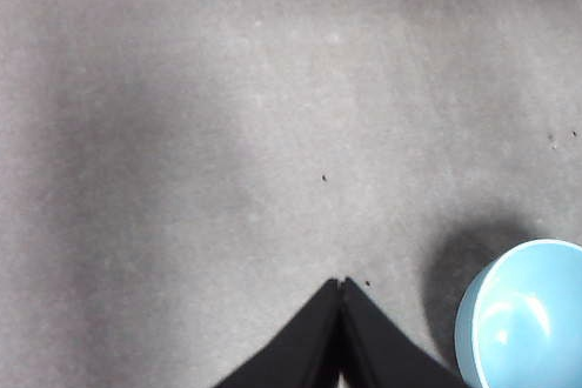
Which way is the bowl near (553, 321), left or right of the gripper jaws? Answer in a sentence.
In this image, the bowl near (553, 321) sits on the gripper's right.
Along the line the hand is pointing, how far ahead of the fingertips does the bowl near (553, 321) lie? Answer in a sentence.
The remaining forward travel before the fingers are even with the bowl near (553, 321) is 20.5 centimeters.
